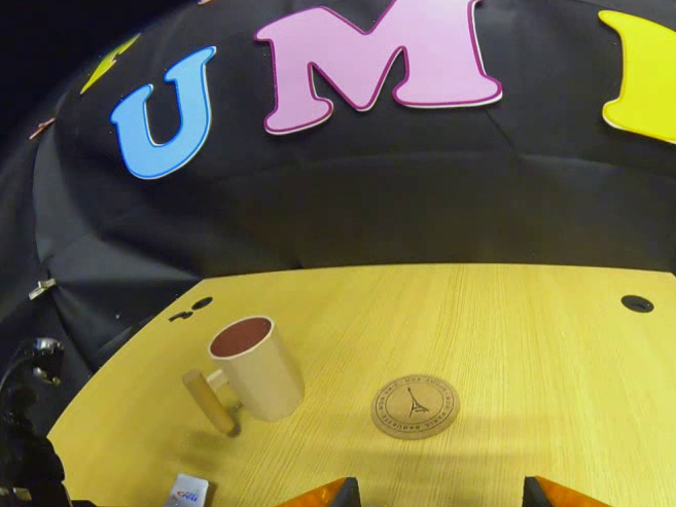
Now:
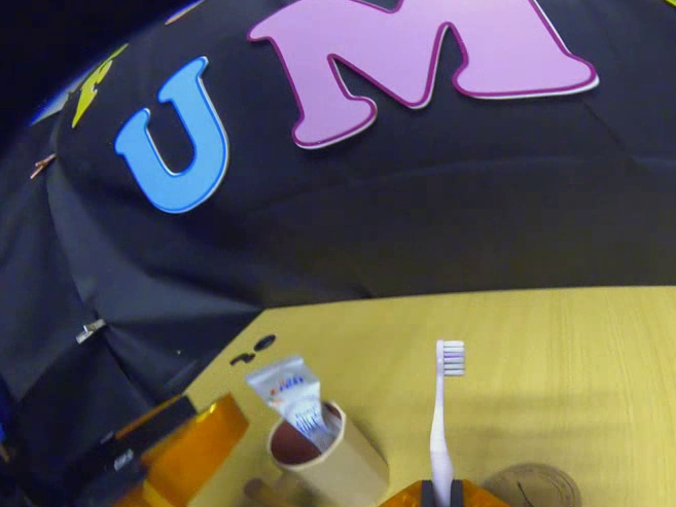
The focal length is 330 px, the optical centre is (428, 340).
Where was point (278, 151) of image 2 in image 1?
[249, 134]
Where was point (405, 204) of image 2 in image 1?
[339, 186]
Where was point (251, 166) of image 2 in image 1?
[223, 144]
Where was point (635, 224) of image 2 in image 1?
[523, 211]
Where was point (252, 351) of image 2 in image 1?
[190, 309]
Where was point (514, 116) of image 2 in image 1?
[434, 123]
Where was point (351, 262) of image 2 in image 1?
[286, 234]
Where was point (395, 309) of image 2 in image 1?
[318, 277]
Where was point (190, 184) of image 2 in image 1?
[168, 155]
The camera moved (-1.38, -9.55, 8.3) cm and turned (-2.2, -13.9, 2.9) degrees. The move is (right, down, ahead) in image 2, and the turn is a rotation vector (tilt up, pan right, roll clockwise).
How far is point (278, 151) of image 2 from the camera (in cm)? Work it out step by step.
Same point in image 1: (249, 134)
Lens distortion: too large to triangulate
Estimated depth: about 35.0 cm
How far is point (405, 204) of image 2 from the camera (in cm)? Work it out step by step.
Same point in image 1: (339, 186)
Lens distortion: too large to triangulate
Estimated depth: about 40.3 cm
